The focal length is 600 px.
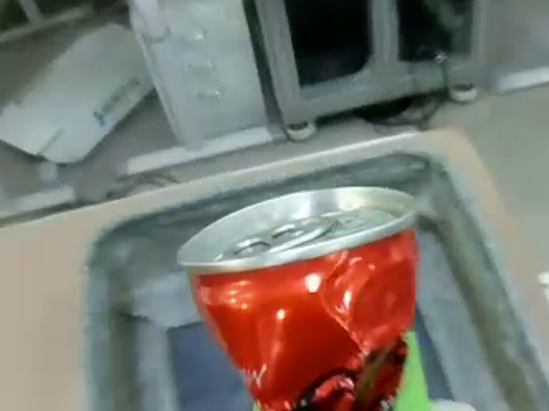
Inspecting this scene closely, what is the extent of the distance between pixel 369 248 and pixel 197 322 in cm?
27.8

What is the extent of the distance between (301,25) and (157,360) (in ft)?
4.639

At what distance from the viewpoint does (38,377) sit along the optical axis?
378mm

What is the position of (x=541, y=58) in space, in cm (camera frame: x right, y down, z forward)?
(80.8, -44.3, 165.4)

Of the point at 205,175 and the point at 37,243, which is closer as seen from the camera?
the point at 37,243

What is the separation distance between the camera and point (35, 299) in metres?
0.419

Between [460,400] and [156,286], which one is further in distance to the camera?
[156,286]

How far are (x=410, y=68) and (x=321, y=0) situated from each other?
35.2 cm

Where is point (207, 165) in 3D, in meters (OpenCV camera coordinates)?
(-0.181, -0.108, 1.622)

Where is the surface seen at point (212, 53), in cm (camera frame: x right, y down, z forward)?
(-15.3, -38.5, 148.0)

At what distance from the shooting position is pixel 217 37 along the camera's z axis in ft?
4.755

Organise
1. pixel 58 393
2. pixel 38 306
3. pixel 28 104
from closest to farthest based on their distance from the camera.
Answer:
pixel 58 393
pixel 38 306
pixel 28 104

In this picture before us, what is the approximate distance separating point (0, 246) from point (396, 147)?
320 mm

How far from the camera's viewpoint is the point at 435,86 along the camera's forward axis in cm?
155.3

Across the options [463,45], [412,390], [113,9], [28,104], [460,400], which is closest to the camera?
[412,390]

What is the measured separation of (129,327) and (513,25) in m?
1.767

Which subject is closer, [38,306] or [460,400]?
[460,400]

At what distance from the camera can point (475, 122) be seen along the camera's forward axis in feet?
5.071

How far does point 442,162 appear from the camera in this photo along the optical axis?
34.7cm

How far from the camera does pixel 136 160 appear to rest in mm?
1673

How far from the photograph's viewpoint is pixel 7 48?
7.161ft

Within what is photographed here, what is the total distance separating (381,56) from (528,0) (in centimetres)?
76.3

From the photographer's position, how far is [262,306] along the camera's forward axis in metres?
0.111
